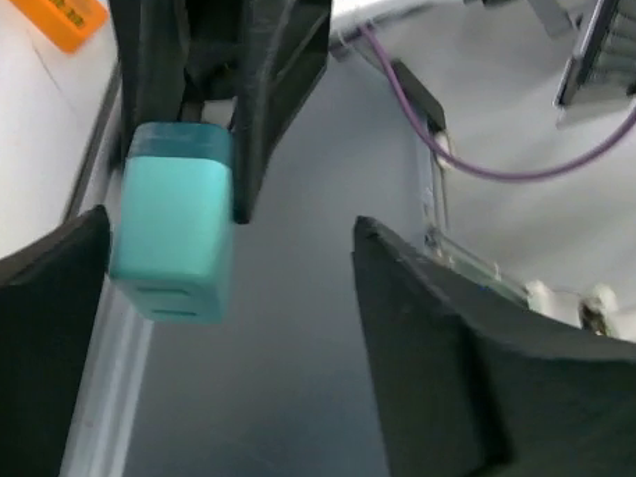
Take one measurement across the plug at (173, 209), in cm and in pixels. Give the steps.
Real size: about 5.4 cm
Opposite edges: (166, 318), (179, 123)
Apparent size = sqrt((179 - 166)^2 + (318 - 123)^2) = 195 px
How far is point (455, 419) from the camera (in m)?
0.076
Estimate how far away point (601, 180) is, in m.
1.204
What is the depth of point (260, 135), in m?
0.157
